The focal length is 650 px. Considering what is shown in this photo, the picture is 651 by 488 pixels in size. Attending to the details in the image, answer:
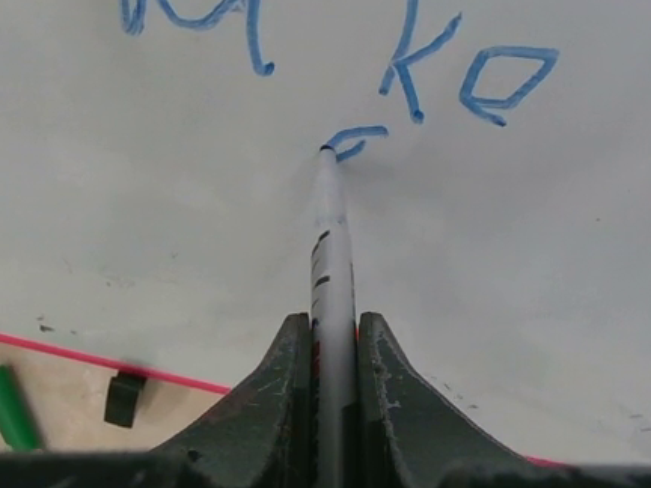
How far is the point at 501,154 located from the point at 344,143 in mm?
43

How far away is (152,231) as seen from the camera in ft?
0.738

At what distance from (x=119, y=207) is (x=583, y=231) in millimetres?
148

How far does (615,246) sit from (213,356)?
0.166m

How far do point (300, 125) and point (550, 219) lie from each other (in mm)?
79

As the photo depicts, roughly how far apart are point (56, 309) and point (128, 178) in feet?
0.297

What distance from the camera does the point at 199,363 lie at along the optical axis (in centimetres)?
28.4

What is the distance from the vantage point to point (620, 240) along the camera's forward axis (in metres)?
0.193

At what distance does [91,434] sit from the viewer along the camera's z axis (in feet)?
1.013

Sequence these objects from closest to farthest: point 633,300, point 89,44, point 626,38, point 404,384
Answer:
point 404,384, point 626,38, point 89,44, point 633,300

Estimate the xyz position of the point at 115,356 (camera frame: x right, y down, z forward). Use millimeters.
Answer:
(-91, 49, 288)

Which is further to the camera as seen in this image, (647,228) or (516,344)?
(516,344)

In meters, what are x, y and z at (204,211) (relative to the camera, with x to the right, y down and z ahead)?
(-0.039, -0.011, 0.214)

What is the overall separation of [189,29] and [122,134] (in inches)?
1.77

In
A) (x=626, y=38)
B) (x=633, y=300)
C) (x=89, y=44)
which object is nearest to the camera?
(x=626, y=38)

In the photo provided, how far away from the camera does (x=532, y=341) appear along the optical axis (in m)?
0.239

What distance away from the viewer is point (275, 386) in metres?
0.095

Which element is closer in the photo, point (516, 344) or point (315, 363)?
point (315, 363)

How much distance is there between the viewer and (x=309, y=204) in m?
0.203

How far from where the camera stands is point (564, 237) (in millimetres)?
197

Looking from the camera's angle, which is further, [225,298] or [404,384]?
[225,298]

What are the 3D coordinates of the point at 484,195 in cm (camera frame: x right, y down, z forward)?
(4.7, -1.4, 18.9)

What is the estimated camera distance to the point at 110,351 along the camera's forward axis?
0.286 metres
